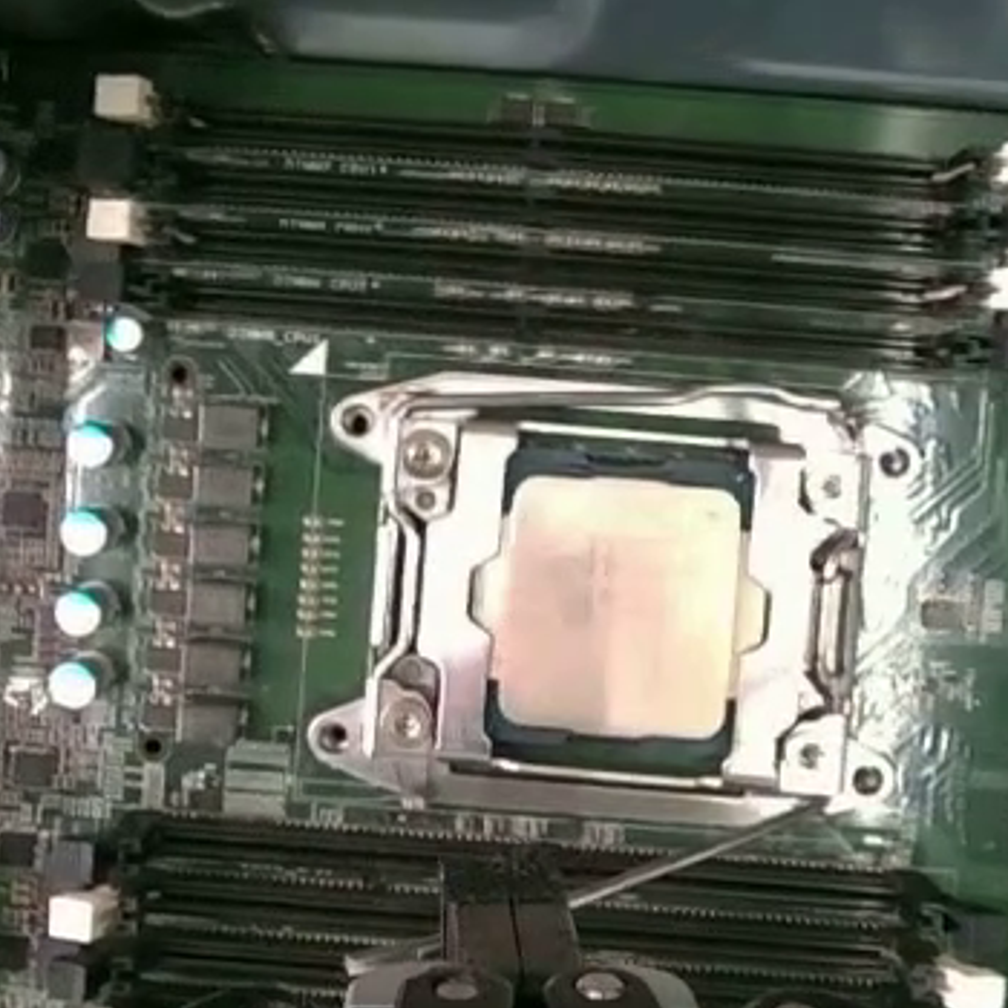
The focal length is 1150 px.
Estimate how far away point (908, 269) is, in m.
0.196
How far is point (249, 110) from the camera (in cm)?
19.6
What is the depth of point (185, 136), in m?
0.194
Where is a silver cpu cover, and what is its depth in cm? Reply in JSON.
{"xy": [629, 609], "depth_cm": 19.2}
